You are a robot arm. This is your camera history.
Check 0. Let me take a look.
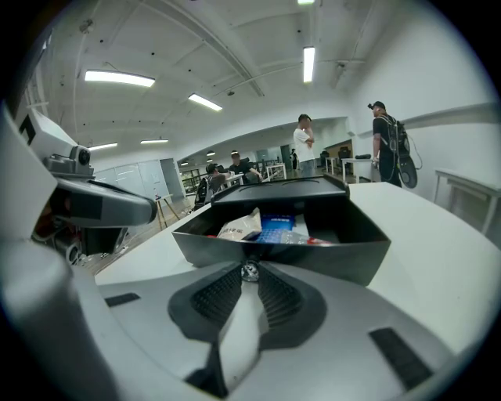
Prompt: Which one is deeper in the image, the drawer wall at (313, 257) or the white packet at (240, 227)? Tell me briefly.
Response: The white packet is the farther one.

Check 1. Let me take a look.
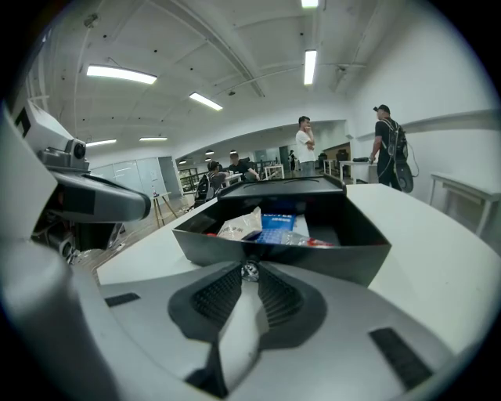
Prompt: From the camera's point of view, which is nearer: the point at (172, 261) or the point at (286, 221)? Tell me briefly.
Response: Pretty sure it's the point at (286, 221).

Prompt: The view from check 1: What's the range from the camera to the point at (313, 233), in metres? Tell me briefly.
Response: The depth is 0.2 meters.

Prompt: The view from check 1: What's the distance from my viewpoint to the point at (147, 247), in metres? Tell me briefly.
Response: I'd say 0.2 meters.

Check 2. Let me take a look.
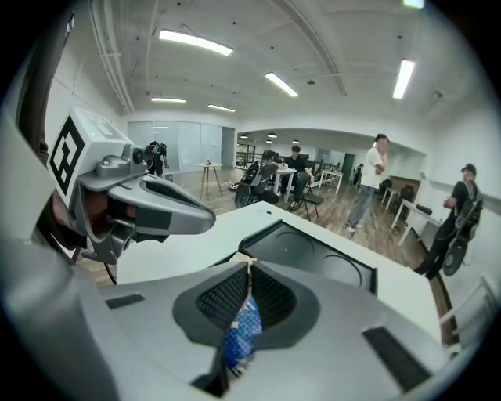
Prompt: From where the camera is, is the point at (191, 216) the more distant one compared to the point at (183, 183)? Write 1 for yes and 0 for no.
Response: 0

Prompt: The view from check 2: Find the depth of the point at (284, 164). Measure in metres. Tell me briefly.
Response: Approximately 2.1 meters.

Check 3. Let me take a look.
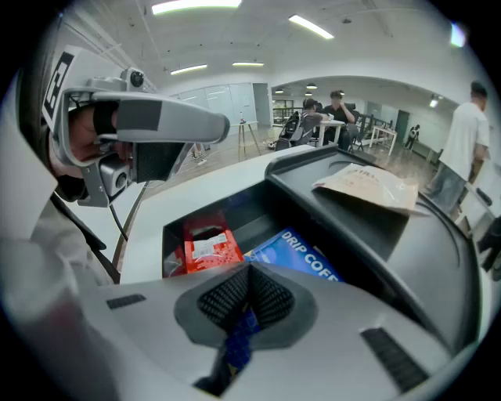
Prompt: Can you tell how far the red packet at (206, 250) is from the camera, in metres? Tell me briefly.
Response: Somewhere near 0.1 meters.

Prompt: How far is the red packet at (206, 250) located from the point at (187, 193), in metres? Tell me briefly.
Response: About 0.2 meters apart.

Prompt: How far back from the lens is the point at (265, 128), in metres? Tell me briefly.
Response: 4.8 meters, roughly.

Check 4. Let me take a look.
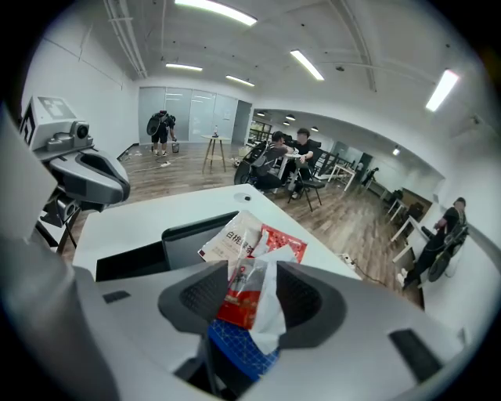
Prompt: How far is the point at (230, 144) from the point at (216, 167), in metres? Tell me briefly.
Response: Approximately 3.3 meters.

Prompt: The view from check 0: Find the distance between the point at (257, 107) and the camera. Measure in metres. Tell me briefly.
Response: About 3.5 meters.

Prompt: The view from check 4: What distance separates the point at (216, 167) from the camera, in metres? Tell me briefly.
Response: Depth: 2.6 meters.

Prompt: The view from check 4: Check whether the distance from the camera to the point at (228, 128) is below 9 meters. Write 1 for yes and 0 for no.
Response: 1

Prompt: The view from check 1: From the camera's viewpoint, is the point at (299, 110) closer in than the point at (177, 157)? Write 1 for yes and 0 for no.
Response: 1

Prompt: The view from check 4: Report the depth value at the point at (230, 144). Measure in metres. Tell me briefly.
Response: 5.3 meters.

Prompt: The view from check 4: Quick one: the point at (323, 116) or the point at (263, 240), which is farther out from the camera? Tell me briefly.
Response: The point at (323, 116) is farther.

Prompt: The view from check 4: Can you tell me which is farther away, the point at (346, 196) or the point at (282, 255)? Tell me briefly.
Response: The point at (346, 196) is further.

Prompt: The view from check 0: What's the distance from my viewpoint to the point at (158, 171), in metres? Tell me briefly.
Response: Around 4.5 meters.

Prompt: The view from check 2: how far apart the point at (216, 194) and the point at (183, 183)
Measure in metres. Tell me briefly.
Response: approx 1.5 meters

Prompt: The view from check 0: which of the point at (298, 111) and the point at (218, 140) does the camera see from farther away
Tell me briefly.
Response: the point at (218, 140)

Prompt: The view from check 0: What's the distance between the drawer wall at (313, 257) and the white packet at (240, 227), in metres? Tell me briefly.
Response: approx 0.1 meters

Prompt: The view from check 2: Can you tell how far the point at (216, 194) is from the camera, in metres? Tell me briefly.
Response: 2.7 meters from the camera.

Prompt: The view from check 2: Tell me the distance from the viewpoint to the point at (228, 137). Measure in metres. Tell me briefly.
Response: I'd estimate 5.4 meters.

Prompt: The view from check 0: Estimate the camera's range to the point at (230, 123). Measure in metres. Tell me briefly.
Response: That's 4.0 meters.

